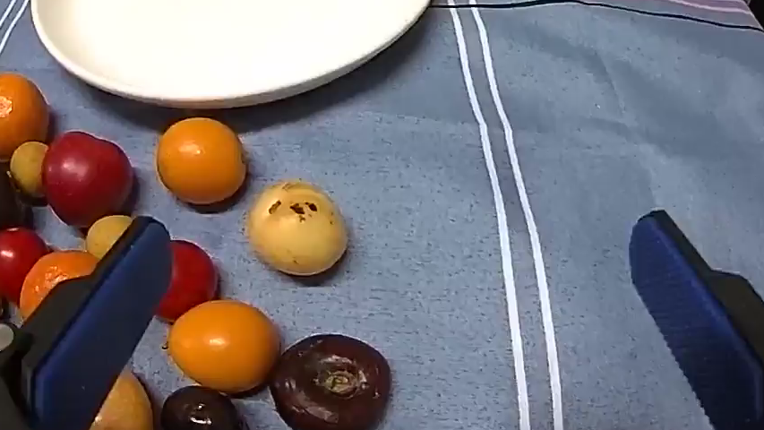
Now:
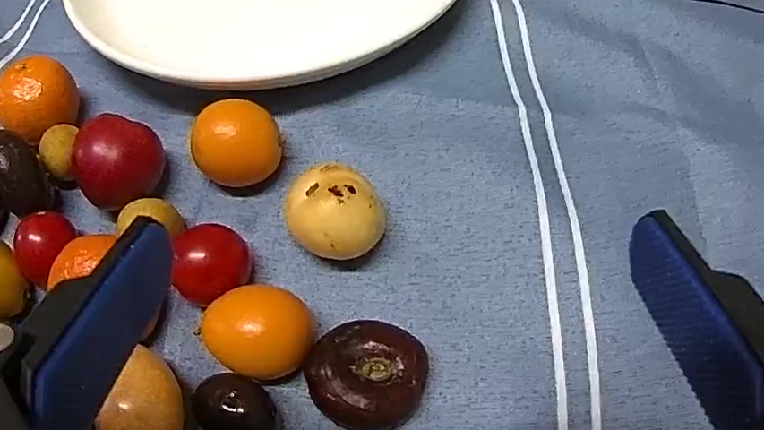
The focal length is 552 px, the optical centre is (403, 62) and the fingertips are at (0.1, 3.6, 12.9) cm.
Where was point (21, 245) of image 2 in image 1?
out of view
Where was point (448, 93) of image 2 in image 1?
[409, 111]
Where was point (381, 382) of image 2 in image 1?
[344, 395]
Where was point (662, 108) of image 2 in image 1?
[623, 123]
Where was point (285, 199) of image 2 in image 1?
[249, 216]
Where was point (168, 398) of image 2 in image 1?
[137, 411]
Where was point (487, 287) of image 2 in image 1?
[448, 301]
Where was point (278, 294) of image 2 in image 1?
[243, 309]
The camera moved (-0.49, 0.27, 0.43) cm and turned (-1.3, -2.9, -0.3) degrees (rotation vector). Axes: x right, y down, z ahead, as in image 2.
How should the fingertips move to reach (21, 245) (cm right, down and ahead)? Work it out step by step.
In image 1: out of view, so can't triangulate
Estimated depth ≈ 17.3 cm
Right of the camera ≈ -15.4 cm
Down from the camera ≈ 7.4 cm
From the fingertips = (right, down, depth) − fingertips = (-15.4, 7.4, 17.3) − (0.1, 3.6, 12.9) = (-15.5, 3.8, 4.4) cm
Is that point where the fingertips would close? no
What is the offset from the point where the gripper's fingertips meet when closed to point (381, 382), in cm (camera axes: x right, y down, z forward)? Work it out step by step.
In image 1: (344, 395)
Lens distortion: too large to triangulate
Estimated depth ≈ 15.9 cm
Right of the camera ≈ -0.7 cm
Down from the camera ≈ 10.5 cm
From the fingertips = (right, down, depth) − fingertips = (-0.7, 10.5, 15.9) − (0.1, 3.6, 12.9) = (-0.8, 6.9, 3.0) cm
Is that point where the fingertips would close? no
